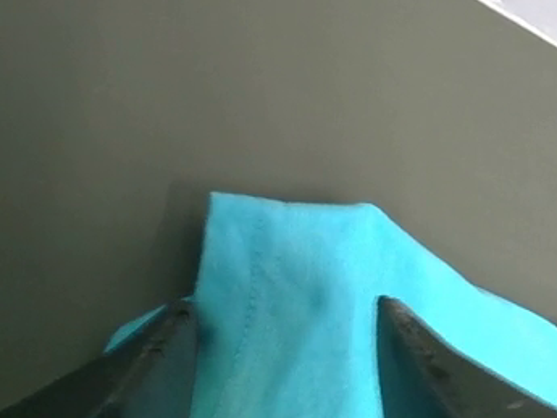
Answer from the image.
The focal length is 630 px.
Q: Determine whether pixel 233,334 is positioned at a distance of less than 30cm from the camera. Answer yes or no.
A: yes
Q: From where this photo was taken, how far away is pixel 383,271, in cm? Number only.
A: 17.5
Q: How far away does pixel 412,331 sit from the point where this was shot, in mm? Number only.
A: 119
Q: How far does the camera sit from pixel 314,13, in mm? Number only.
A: 201
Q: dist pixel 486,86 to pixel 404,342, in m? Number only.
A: 0.145
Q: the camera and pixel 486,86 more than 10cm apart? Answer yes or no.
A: yes
